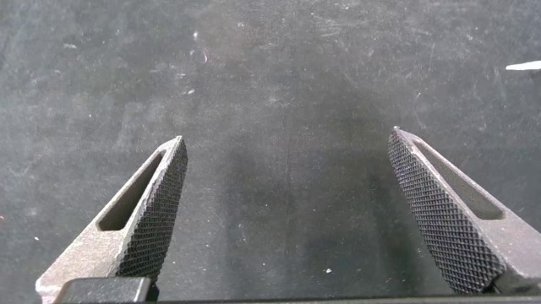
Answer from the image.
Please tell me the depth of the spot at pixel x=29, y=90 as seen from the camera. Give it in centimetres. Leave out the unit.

22

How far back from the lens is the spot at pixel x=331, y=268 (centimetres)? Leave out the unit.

18

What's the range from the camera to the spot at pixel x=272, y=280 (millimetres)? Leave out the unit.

174

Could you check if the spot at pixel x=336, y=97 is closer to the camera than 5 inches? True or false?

False

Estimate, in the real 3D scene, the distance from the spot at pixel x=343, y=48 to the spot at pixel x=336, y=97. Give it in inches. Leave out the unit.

2

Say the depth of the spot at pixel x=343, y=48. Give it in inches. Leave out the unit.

9

